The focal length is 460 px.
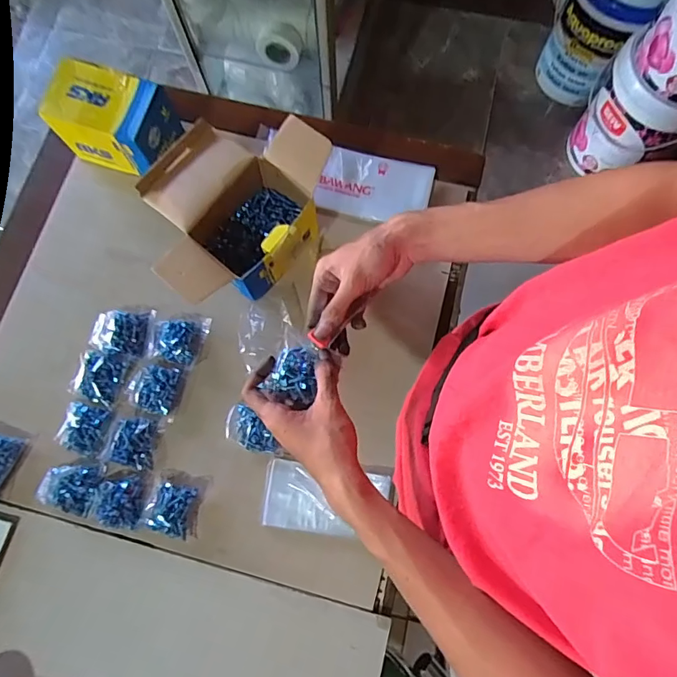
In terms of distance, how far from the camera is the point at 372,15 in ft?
5.216

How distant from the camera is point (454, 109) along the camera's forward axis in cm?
177.5

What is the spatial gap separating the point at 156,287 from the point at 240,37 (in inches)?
33.74

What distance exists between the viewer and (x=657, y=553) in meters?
0.194

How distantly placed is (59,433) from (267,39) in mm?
1014

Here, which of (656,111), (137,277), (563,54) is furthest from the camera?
(563,54)

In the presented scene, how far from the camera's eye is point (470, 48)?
1689 millimetres

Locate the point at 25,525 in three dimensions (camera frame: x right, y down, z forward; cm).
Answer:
(-38.8, 23.2, 57.5)

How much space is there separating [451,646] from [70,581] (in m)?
0.477

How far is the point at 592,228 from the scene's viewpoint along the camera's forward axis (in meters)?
0.384

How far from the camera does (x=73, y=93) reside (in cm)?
63.2

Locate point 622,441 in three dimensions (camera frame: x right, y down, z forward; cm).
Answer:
(14.5, 5.2, 23.7)

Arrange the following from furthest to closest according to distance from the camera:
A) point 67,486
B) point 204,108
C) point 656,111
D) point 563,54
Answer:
point 563,54 → point 656,111 → point 204,108 → point 67,486

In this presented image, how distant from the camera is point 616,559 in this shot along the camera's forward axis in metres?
0.214

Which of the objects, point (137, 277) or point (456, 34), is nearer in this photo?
point (137, 277)

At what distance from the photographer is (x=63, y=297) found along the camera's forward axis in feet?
2.227

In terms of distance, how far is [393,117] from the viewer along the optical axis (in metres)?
1.727

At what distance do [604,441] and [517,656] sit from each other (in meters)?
0.173

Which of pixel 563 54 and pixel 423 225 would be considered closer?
pixel 423 225

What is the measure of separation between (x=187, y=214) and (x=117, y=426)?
0.955 ft

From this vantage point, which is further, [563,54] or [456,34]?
[456,34]

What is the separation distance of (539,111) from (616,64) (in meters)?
0.450

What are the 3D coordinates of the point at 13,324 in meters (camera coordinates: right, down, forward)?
(-0.466, -0.020, 0.665)
